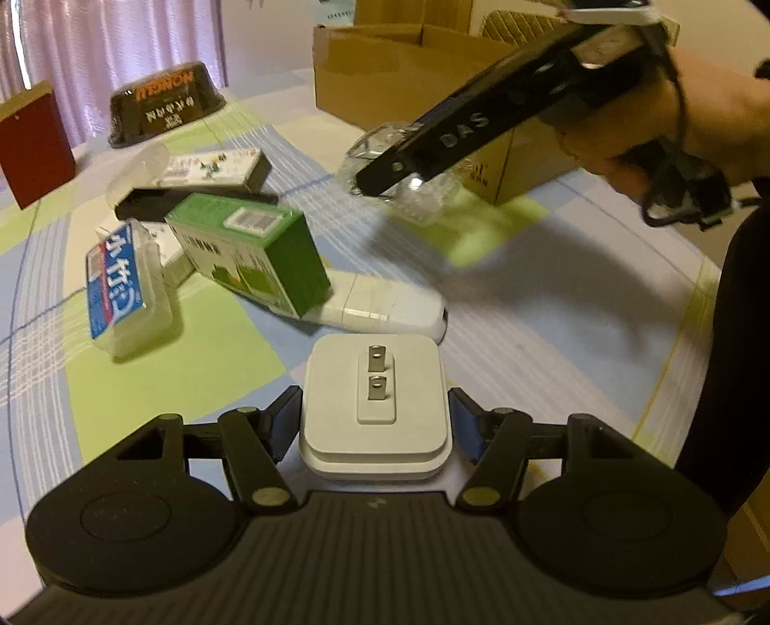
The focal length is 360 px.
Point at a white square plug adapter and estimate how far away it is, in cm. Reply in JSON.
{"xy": [375, 404], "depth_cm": 13.0}
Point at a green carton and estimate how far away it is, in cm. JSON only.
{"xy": [255, 248], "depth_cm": 16.6}
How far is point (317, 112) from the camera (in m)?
0.468
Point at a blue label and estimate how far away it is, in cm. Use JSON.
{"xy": [113, 289], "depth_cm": 18.2}
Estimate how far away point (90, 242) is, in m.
0.272
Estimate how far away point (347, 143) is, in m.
0.398
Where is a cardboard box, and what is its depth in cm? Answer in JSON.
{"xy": [386, 72], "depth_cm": 33.1}
